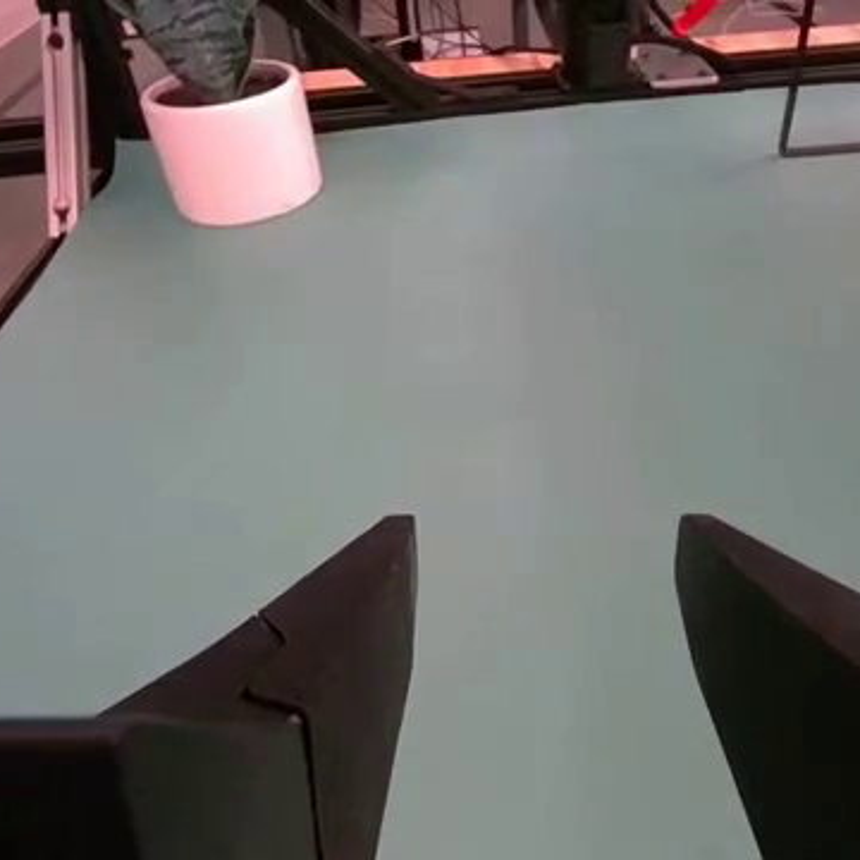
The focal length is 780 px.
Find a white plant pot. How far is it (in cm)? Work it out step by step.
Location: (240, 144)
Endpoints: (161, 160), (312, 127)
Apparent span = sqrt((312 - 161)^2 + (160 - 127)^2) = 155 px
True span: about 9.4 cm
Distance from the camera = focal length * true span / apparent span = 780 * 9.4 / 155 = 47.3 cm
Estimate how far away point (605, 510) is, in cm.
29.2
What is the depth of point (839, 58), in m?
0.60
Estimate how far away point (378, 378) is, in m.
0.36
